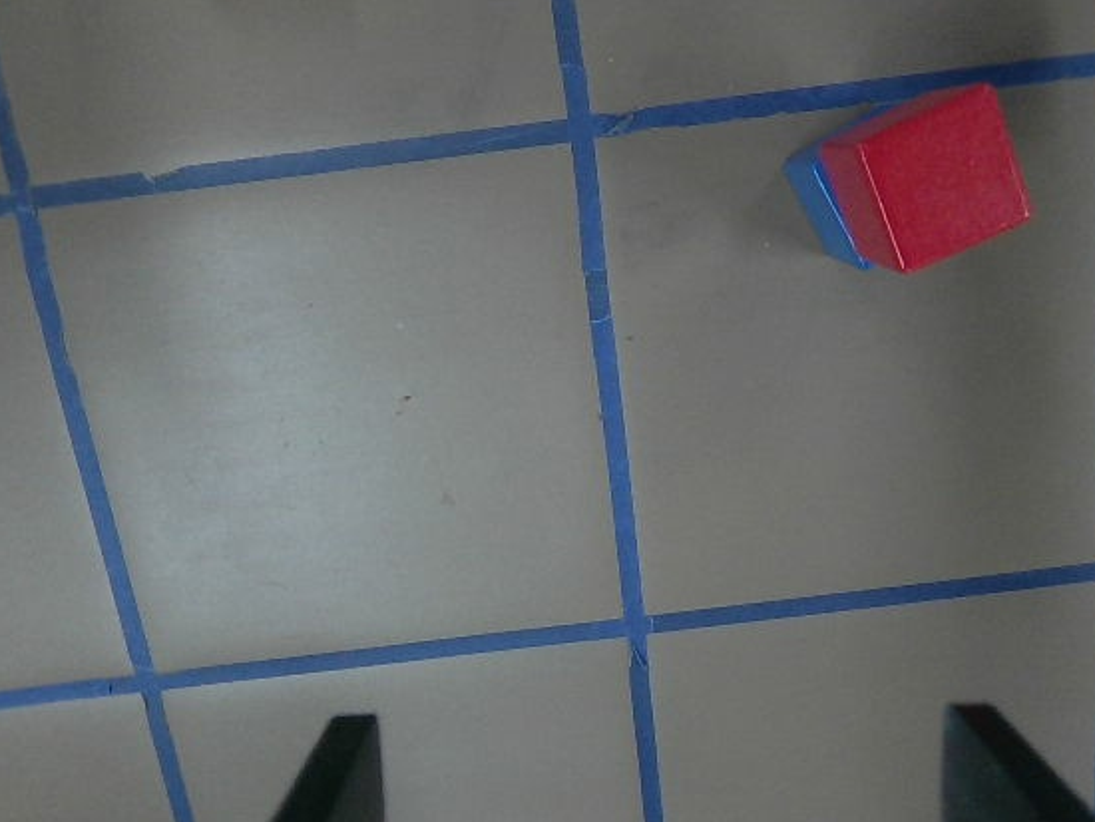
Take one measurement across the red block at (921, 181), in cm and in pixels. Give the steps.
True span ≈ 6.0 cm
Edge pixels: (843, 214), (1010, 145)
Span in the image = √((1010 - 843)² + (214 - 145)²) = 181 px
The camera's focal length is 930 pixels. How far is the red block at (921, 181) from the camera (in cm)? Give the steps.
Distance from the camera = focal length · true span / span in the image = 930 · 6.0 / 181 = 30.8 cm
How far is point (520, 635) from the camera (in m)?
0.455
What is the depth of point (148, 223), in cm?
40.3
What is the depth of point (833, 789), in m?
0.480
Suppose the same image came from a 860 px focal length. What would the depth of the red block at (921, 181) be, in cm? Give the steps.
Distance from the camera = focal length · true span / span in the image = 860 · 6.0 / 181 = 28.5 cm
